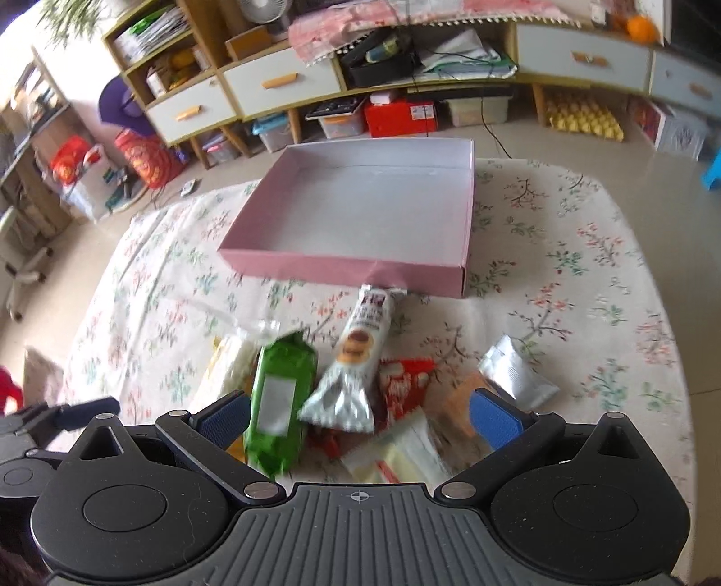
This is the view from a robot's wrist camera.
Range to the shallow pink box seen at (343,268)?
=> 11.8 inches.
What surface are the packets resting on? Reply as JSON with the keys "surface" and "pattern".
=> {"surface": "table covered with a white cloth", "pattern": "floral"}
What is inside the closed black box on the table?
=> The box is pink, open and empty.
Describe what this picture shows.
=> A robot gripper with two black jaws reaches over a table holding several snack-like packets and an empty, open pink box, with drawers and clutter in the background.
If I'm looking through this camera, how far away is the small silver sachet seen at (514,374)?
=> 8.8 inches.
